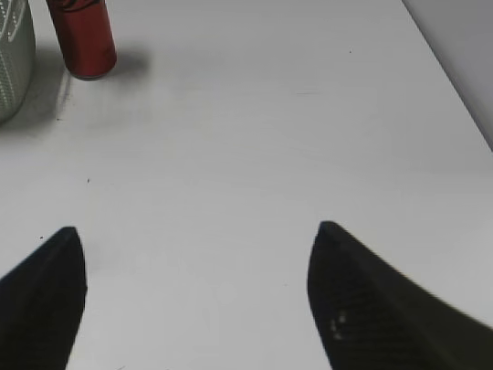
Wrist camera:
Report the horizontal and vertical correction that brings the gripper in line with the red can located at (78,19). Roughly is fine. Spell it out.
Left by twelve centimetres, then up by two centimetres
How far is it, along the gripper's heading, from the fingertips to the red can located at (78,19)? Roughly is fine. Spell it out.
Thirty-nine centimetres
